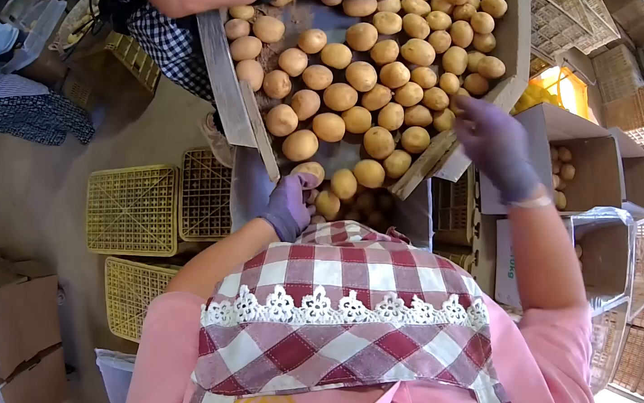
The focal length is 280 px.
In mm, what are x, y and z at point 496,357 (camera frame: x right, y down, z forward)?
(143, 129, 172)

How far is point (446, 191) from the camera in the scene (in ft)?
2.922

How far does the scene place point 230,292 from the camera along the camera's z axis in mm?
221

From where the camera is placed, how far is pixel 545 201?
0.251m

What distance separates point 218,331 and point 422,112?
46.0 centimetres

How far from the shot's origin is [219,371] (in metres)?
0.152

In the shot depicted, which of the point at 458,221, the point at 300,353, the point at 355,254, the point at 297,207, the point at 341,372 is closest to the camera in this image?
the point at 341,372

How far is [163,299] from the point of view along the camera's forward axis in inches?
10.12

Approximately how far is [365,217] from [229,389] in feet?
2.396

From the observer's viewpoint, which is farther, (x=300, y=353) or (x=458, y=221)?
(x=458, y=221)

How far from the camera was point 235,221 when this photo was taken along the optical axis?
1.855 ft

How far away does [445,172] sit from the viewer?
15.93 inches

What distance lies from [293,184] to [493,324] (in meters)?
0.318

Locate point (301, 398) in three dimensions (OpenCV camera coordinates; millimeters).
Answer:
(-16, 119, 140)

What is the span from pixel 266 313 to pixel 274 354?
0.102ft

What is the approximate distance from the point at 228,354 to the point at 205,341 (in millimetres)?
20

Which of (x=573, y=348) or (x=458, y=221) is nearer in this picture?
(x=573, y=348)

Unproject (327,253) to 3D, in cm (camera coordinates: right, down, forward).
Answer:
(0.5, 4.6, 24.8)

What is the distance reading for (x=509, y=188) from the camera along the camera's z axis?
26.1 centimetres

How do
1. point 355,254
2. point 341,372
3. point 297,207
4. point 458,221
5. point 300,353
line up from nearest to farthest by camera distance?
point 341,372 < point 300,353 < point 355,254 < point 297,207 < point 458,221

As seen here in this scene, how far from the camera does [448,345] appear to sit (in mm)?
171

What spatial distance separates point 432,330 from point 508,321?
0.095 metres

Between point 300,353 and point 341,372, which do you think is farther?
point 300,353
